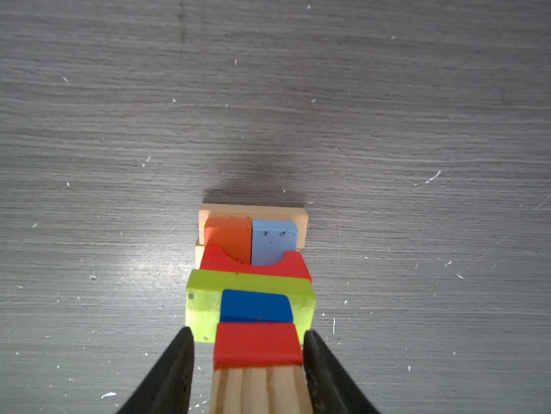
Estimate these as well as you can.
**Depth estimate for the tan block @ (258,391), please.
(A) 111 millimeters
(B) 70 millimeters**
B

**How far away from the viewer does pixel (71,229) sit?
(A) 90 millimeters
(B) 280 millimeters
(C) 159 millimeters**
C

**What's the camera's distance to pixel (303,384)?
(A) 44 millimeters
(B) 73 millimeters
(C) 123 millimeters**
B

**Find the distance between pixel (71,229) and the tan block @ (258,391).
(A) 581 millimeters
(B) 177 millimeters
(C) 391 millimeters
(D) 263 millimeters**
B

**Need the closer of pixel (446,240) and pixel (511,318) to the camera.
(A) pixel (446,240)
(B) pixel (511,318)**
A

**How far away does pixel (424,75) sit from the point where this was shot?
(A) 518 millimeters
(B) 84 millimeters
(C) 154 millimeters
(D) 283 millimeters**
C

